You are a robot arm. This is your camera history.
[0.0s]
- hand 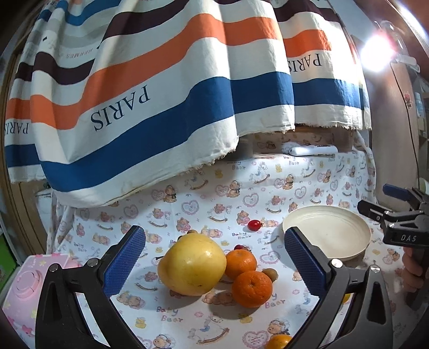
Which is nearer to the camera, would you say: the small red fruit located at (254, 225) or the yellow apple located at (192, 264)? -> the yellow apple
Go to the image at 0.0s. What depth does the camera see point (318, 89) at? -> 286 mm
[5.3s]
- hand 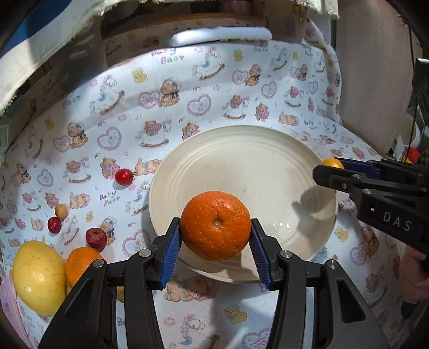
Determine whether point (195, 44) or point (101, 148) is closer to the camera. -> point (195, 44)
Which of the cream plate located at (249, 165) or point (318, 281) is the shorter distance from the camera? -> point (318, 281)
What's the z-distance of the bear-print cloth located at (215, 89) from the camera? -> 207 mm
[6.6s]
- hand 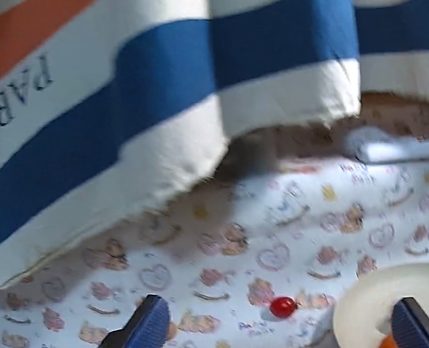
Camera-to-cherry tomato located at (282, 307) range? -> 303 mm
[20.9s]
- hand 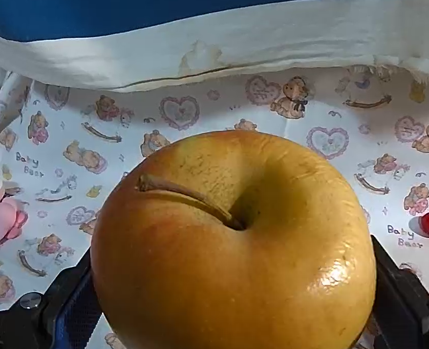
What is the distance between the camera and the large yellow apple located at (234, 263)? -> 69 mm
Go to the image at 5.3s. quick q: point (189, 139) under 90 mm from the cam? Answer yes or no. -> no
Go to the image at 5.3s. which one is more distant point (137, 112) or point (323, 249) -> point (137, 112)
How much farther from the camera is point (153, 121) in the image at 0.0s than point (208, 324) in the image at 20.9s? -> 189 mm
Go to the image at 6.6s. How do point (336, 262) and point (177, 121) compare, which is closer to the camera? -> point (177, 121)
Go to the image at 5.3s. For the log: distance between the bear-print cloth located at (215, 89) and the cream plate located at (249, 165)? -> 118 mm
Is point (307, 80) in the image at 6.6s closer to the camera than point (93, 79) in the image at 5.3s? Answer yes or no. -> no
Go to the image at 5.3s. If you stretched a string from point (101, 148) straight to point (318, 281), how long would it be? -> 259 mm
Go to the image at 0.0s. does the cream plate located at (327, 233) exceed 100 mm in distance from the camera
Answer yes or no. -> yes
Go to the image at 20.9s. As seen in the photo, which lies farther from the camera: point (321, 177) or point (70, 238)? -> point (70, 238)
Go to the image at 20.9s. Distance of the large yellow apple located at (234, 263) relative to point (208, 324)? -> 15 mm
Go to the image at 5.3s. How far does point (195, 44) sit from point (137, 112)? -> 114 mm
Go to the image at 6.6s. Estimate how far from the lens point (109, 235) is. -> 316 mm
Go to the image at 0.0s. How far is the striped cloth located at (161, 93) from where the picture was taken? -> 246 mm
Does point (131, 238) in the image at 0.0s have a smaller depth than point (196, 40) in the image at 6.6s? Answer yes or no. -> yes
